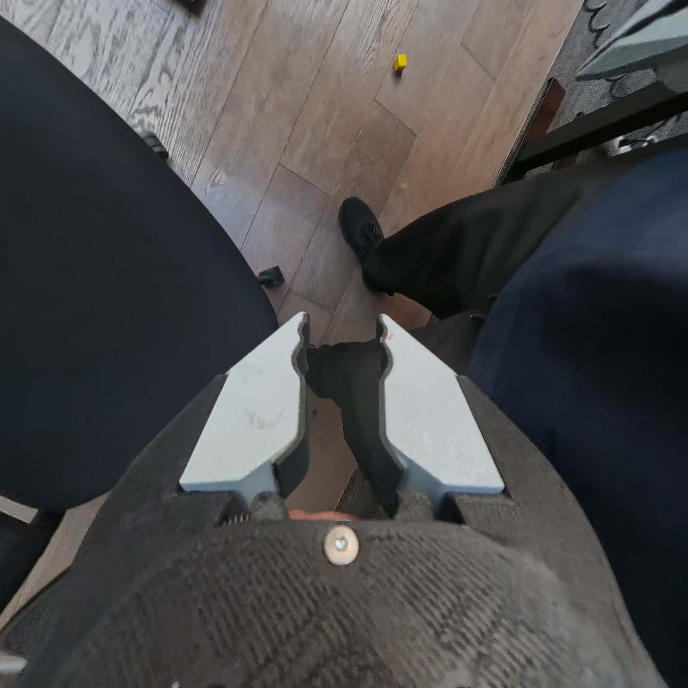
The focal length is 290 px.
The distance from the camera to the wooden floor located at column 305, row 123 comes out to 798 mm.
With the spot at column 274, row 563 set to zero depth, the spot at column 305, row 76 sits at 725 mm.
As the crow flies, the wooden floor located at column 305, row 123 to the black shoe located at column 359, row 227 is 313 mm.
distance from the small yellow block located at column 401, row 61 to the dark office chair seat located at column 111, row 279 is roughly 974 mm
The z-distance from the camera to the dark office chair seat located at column 111, row 279 is 313 mm.
From the viewpoint of this photo, the spot at column 24, row 322 is 284 mm away.
